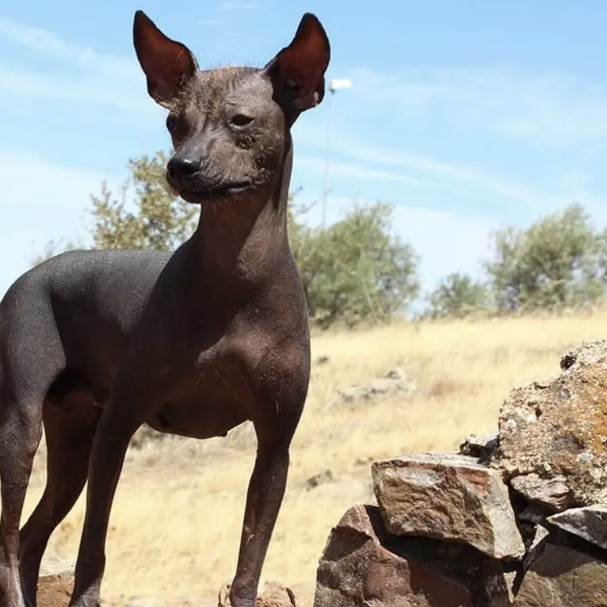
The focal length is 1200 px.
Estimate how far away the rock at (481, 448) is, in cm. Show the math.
Edges: (459, 446), (497, 446)
Actual size ≈ 16.0 cm
Apparent size = 497 − 459 = 38 px
Distance from the camera = focal length × actual size / apparent size = 1200 × 16.0 / 38 = 505.3 cm
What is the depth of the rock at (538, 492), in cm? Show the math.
Edges: (513, 477), (574, 502)
Actual size ≈ 25.2 cm
Apparent size = √((574 − 513)² + (502 − 477)²) = 66 px
Distance from the camera = focal length × actual size / apparent size = 1200 × 25.2 / 66 = 458.2 cm
